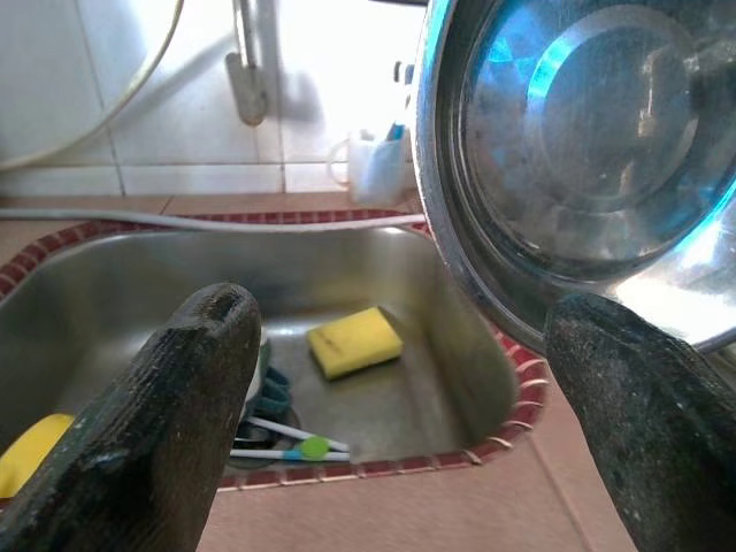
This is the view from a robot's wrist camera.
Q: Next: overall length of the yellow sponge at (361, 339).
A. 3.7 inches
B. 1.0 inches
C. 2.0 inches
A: A
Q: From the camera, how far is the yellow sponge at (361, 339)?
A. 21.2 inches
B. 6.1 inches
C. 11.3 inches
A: A
